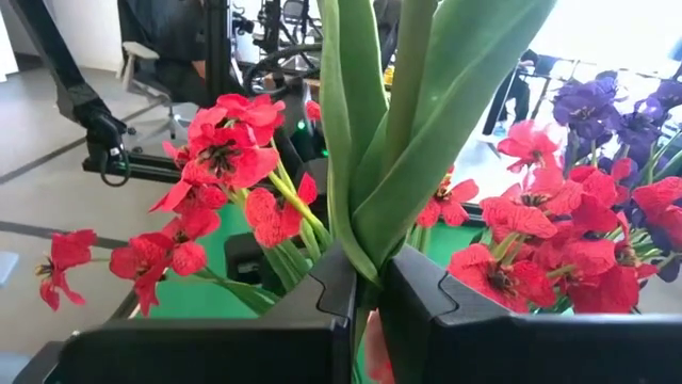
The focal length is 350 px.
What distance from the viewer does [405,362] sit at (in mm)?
75

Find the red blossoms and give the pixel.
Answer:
(229, 155)

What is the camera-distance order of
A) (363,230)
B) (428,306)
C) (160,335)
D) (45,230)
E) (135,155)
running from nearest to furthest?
(160,335) → (428,306) → (363,230) → (135,155) → (45,230)

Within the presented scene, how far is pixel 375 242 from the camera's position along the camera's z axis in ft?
0.28

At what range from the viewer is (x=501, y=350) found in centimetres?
4.0

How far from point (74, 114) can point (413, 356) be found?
31.14 inches

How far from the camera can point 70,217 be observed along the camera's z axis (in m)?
1.76

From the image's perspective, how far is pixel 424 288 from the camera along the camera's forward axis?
69mm

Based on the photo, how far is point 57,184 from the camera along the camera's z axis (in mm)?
1984

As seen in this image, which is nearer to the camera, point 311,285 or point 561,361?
point 561,361

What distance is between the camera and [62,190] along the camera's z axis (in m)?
1.93

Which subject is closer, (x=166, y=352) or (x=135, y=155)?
(x=166, y=352)

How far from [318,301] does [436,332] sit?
21 mm

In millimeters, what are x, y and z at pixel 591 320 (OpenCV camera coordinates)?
(26, 13, 35)

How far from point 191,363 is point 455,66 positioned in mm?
77

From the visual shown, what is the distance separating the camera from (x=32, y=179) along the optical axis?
1978 mm

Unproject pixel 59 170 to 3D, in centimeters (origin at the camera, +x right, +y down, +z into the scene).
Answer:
(-172.8, -12.5, 210.9)
